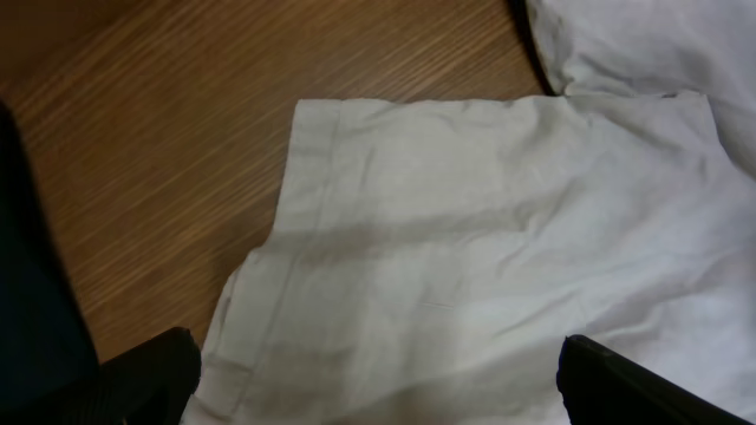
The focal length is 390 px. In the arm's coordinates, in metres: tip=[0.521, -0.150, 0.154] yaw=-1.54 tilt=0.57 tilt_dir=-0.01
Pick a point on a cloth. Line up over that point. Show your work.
Cloth: at (497, 226)
Where the gripper would land: (370, 291)
Gap right in the picture: about 0.084 m
Gap up in the picture: about 0.044 m
Picture right, in the arm's axes = (cos(yaw), sin(yaw)) = (cos(-1.54), sin(-1.54)) = (0.031, -1.000)
Picture up, in the arm's axes = (-sin(yaw), cos(yaw)) = (1.000, 0.031)
Move = gap right * picture right + gap up * picture up = 0.084 * (0.031, -1.000) + 0.044 * (1.000, 0.031) = (0.047, -0.083) m
Goal = tip + move = (0.521, -0.150) + (0.047, -0.083) = (0.568, -0.233) m
Distance to move = sqrt(0.047^2 + (-0.083)^2) = 0.095 m
Lined up before the move (within 0.02 m)? 0.095 >= 0.02, so no
